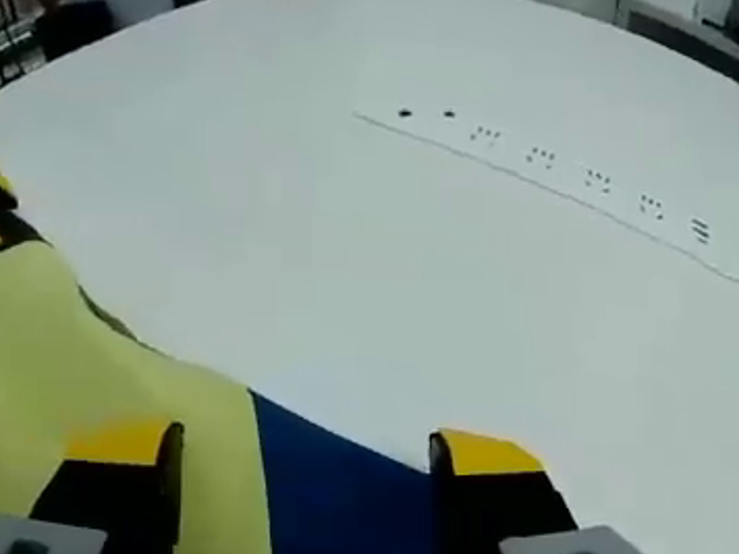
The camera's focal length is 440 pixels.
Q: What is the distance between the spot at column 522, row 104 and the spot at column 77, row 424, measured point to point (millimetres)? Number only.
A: 368
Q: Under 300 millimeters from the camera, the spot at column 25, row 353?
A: yes
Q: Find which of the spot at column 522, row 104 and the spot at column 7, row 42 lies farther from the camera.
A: spot at column 7, row 42
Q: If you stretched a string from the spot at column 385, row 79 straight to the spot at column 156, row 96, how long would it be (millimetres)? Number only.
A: 201
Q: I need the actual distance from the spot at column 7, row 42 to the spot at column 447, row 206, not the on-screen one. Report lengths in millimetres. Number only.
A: 4048
